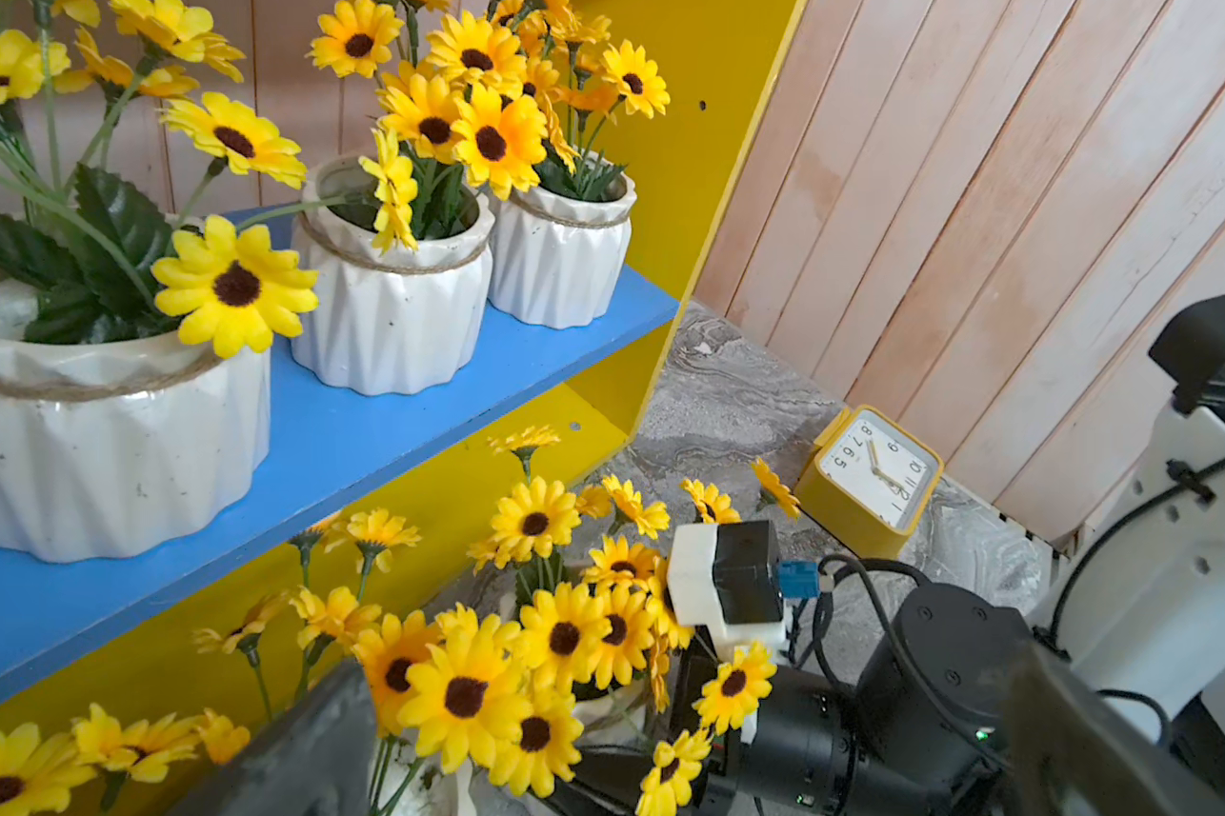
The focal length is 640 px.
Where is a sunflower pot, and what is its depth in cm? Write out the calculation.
Pixel: (563, 242)
Edge pixels: (558, 328), (565, 198)
Span in the image = √((565 − 558)² + (328 − 198)²) = 130 px
True span ≈ 7.9 cm
Depth = focal length × true span ÷ span in the image = 640 × 7.9 ÷ 130 = 38.9 cm
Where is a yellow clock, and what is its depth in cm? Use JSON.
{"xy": [873, 472], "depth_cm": 57.8}
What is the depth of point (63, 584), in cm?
20.4
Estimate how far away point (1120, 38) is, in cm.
56.7
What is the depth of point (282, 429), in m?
0.274
